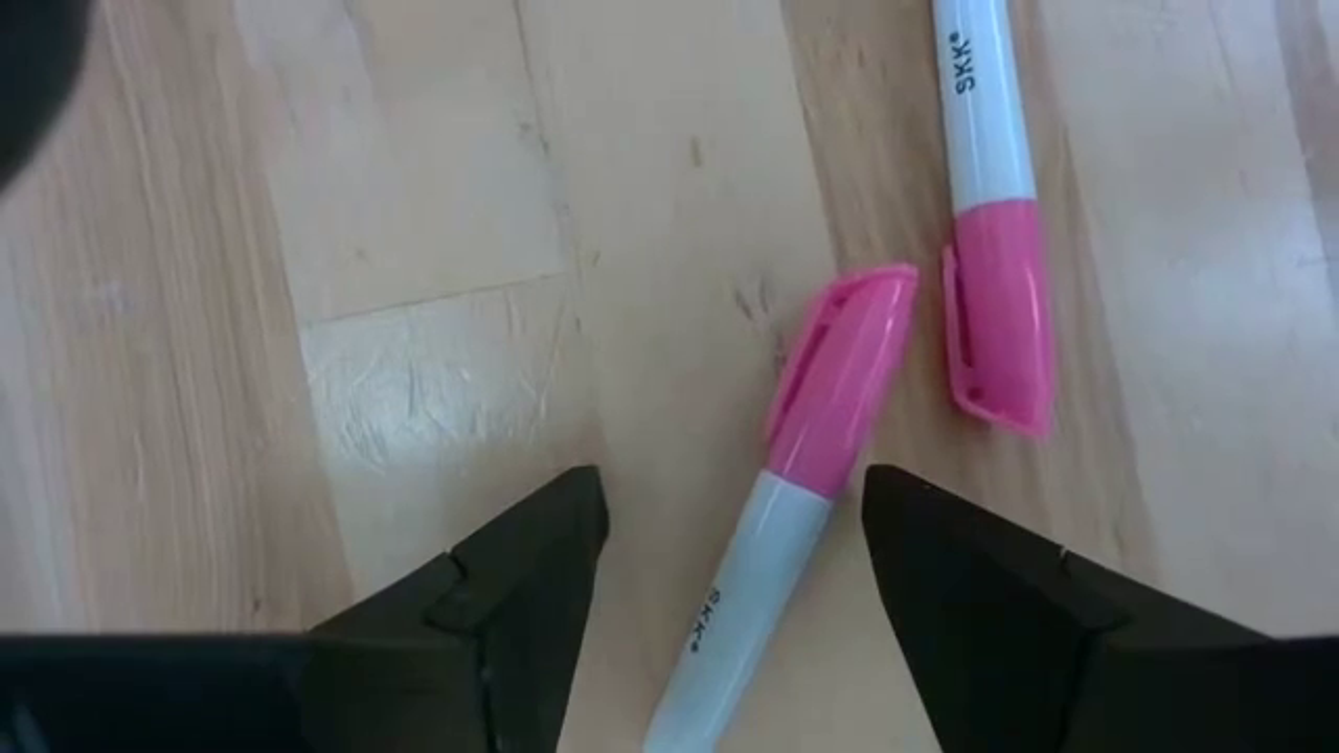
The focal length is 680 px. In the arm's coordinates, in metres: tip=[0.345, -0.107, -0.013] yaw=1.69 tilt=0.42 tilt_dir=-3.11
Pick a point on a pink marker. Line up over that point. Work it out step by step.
Pink marker: pixel (844, 362)
Spot straight below the gripper: (736, 500)
Error right in the image ≈ 0.015 m
Error up in the image ≈ 0.021 m
Image right, in the arm's axes = (cos(yaw), sin(yaw)) = (cos(1.69), sin(1.69)) = (-0.119, 0.993)
Image up, in the arm's axes = (-sin(yaw), cos(yaw)) = (-0.993, -0.119)
Move = error right × image right + error up × image up = 0.015 × (-0.119, 0.993) + 0.021 × (-0.993, -0.119) = (-0.023, 0.012) m
New position = tip + move = (0.345, -0.107) + (-0.023, 0.012) = (0.322, -0.095) m
Distance to move = √((-0.023)² + 0.012²) = 0.026 m
Lined up already (within 0.02 m)? 0.026 ≥ 0.02, so no
